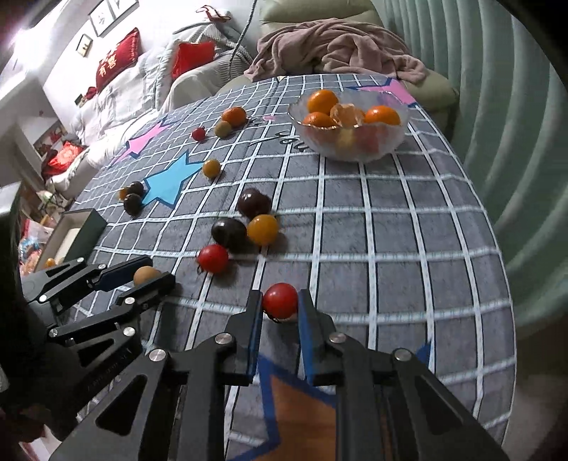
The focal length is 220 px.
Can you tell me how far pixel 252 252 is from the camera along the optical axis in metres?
0.167

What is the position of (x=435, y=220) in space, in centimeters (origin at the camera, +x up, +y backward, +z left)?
(1.8, -14.3, -12.7)

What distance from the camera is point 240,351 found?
2.78 inches

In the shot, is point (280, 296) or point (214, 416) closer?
point (214, 416)

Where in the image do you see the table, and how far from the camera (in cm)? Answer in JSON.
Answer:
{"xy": [390, 248], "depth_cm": 14.2}

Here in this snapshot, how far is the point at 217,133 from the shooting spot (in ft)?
0.959

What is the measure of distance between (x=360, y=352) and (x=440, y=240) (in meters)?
0.123

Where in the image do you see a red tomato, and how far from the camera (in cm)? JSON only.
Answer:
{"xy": [280, 300], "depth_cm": 11.5}

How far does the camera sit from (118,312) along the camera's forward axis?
4.09 inches

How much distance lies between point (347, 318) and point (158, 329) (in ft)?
0.461

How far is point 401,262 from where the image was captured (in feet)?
0.438

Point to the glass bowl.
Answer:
[350, 124]

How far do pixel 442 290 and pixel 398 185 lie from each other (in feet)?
0.334

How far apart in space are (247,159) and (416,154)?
7.63 inches

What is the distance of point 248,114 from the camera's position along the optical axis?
334 millimetres

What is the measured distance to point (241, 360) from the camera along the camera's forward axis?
67mm

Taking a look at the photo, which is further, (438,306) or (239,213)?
(239,213)

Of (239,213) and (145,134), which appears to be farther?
(145,134)

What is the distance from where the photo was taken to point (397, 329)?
0.363ft

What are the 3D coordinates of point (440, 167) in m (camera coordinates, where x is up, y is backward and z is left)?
(0.076, -0.168, -0.166)
